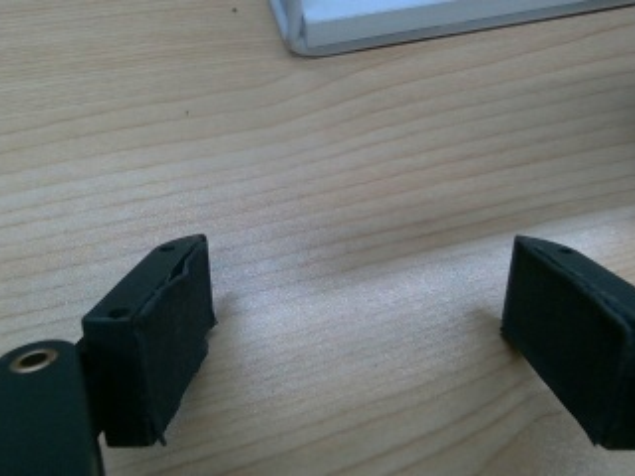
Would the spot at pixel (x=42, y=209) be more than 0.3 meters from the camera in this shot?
no
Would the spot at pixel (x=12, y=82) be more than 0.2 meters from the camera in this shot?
no
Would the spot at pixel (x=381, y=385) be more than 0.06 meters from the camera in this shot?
yes
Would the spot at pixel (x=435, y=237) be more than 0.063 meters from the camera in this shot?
yes
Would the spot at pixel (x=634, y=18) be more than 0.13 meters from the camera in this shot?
yes
